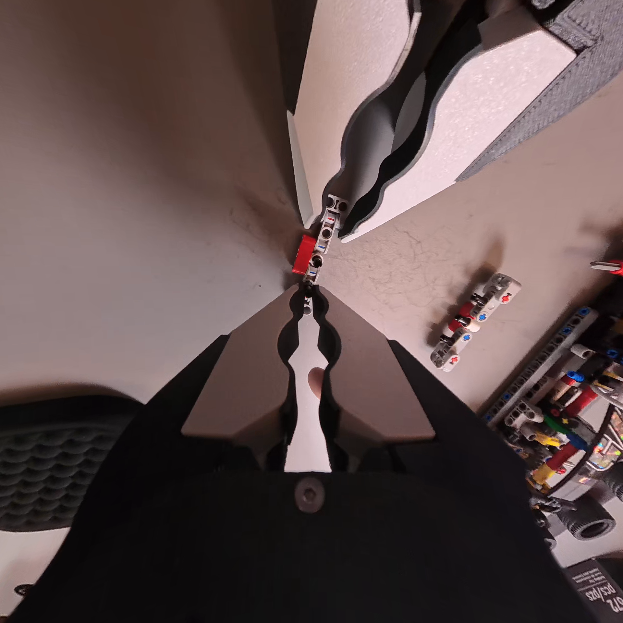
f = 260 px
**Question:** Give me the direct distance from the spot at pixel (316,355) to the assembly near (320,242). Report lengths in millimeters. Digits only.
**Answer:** 82

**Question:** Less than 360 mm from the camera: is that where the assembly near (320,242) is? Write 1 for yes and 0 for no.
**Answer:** 1

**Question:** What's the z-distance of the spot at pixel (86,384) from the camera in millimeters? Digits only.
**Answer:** 190

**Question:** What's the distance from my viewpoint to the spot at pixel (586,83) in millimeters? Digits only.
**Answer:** 71

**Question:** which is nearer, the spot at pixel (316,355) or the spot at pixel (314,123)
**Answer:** spot at pixel (314,123)

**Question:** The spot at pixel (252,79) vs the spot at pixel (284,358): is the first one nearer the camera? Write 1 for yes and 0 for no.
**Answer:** 0

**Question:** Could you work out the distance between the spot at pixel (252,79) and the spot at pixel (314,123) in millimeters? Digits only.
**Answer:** 63

